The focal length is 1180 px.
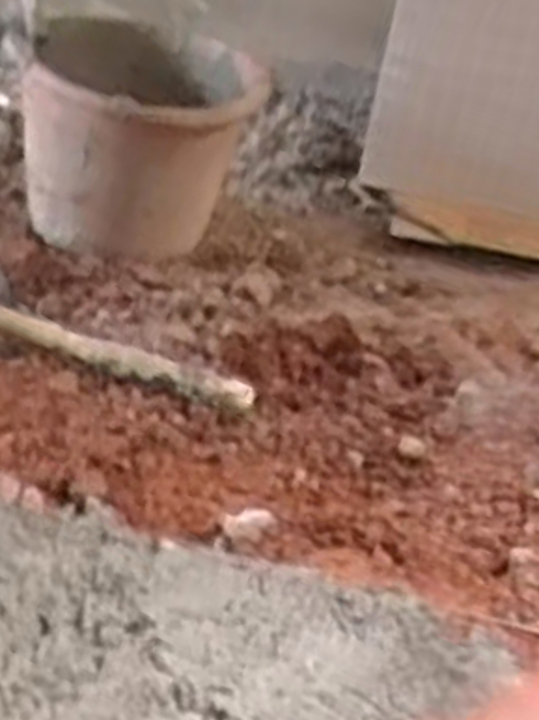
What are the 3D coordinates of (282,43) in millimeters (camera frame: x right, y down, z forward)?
(14, -407, 1560)

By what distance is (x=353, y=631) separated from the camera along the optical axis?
73.7 centimetres

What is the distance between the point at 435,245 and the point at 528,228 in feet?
0.34

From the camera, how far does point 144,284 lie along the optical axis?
1.16 m

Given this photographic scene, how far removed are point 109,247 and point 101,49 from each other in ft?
0.79

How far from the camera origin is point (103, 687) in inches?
26.49

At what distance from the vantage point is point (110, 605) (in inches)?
28.74

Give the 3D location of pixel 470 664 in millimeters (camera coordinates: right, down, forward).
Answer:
(120, 184, 719)

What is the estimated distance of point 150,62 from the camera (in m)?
1.30

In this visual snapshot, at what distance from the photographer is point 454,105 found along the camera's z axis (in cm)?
138.8

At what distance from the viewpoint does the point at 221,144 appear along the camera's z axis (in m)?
1.18

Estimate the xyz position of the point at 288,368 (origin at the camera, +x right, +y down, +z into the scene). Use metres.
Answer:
(0.015, 0.008, 1.054)

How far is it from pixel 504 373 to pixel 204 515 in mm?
363

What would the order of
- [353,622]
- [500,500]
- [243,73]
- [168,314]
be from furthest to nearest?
[243,73] → [168,314] → [500,500] → [353,622]

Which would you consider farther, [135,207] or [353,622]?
[135,207]

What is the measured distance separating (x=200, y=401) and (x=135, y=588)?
0.806 ft

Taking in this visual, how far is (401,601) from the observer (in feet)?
2.55

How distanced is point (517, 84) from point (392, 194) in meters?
0.18

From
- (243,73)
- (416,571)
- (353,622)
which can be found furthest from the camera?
(243,73)

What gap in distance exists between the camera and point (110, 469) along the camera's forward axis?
890 mm

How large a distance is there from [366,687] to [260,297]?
540mm

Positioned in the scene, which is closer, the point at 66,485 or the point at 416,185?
the point at 66,485

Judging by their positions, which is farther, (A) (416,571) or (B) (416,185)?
(B) (416,185)
